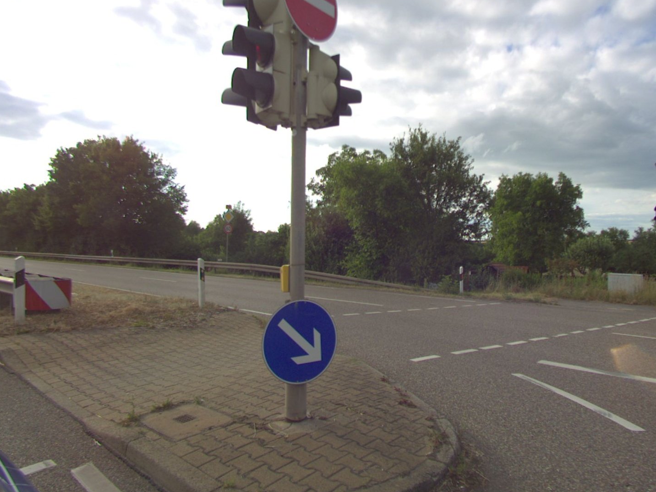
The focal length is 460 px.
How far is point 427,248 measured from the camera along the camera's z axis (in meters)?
21.1

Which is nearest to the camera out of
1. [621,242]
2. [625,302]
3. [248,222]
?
[625,302]

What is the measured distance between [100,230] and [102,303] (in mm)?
37177

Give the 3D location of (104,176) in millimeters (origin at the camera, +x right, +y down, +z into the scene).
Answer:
(-20968, -6374, 44903)

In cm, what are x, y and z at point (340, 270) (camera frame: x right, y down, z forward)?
(70, 129, 2463)

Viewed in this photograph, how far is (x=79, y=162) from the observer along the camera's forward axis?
46.9m

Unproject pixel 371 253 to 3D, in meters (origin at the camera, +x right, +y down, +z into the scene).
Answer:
(2.27, 0.38, 23.25)

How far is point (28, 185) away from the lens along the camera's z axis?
64548mm

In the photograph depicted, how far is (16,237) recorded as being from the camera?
2883 inches

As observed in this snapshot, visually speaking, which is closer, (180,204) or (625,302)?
(625,302)

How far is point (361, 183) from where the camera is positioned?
2124cm

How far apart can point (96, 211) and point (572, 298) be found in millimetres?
40108

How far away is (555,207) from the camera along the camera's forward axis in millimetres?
50437

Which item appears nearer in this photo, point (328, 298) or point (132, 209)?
point (328, 298)

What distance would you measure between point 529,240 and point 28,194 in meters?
64.9

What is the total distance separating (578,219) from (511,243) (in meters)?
7.87

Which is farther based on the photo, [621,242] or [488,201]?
[621,242]

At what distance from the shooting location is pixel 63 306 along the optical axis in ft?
28.8

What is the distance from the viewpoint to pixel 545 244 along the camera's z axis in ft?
170

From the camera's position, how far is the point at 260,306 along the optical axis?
40.8 feet

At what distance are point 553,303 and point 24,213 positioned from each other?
2783 inches

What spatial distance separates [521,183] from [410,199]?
128ft

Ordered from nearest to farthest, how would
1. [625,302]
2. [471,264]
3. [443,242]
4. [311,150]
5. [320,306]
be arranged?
[311,150] → [320,306] → [625,302] → [443,242] → [471,264]
